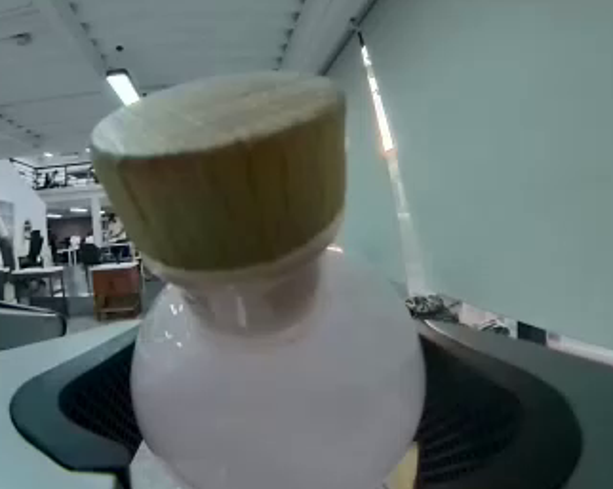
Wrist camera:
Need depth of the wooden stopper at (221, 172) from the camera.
5 cm.
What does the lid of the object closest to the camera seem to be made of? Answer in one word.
Wood
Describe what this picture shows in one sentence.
A rounded, pale bottle-like object with a wide top stands close to the camera, with a dark mesh-backed chair behind it and a large indoor workspace in the background.
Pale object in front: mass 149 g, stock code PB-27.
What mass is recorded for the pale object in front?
149 g
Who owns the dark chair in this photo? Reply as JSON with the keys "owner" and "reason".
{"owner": null, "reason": "The photo doesn't show who owns the chair."}
